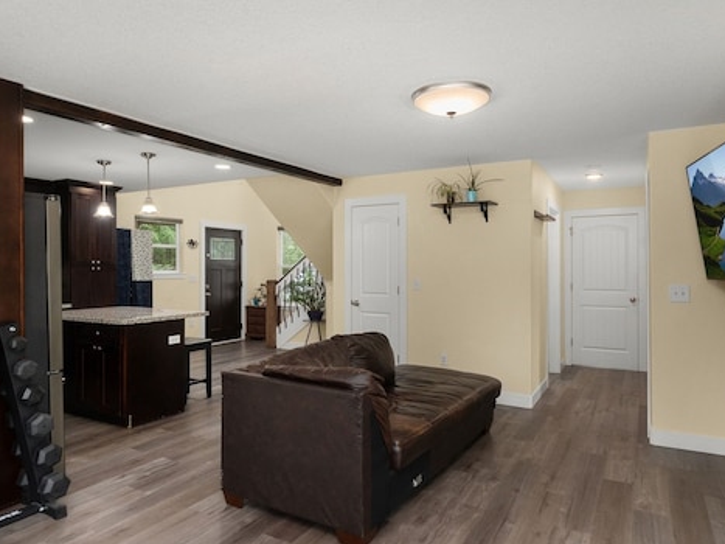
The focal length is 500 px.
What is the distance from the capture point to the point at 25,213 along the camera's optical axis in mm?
3063

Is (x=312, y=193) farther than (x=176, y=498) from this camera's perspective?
Yes

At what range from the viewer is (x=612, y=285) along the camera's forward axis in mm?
6512

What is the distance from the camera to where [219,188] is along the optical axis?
29.4 ft

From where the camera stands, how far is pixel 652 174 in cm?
386

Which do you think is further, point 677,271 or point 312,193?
point 312,193

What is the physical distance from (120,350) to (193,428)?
910mm

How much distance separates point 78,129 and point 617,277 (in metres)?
6.22

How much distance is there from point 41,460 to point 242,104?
238 centimetres

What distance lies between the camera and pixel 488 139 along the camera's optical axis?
13.5 feet

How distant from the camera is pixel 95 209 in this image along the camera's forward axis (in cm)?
643

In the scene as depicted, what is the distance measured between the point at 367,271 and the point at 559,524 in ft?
11.8

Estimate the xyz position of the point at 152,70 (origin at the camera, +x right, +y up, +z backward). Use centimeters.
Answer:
(-113, 109, -273)

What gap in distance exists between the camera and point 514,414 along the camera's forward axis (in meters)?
4.71

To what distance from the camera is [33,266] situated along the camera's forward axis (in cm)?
312

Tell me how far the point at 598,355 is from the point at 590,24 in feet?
18.0

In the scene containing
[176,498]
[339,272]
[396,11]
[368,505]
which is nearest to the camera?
[396,11]

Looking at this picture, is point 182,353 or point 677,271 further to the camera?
point 182,353

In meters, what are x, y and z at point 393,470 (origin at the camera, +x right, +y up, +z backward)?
(0.17, -1.05, -2.67)

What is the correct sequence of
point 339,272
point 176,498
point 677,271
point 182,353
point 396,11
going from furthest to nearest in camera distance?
point 339,272 > point 182,353 > point 677,271 > point 176,498 > point 396,11

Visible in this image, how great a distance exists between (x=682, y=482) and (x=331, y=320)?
397 centimetres

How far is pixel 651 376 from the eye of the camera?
392 centimetres

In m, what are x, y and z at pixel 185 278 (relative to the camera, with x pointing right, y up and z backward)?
(-2.94, -0.12, -8.44)
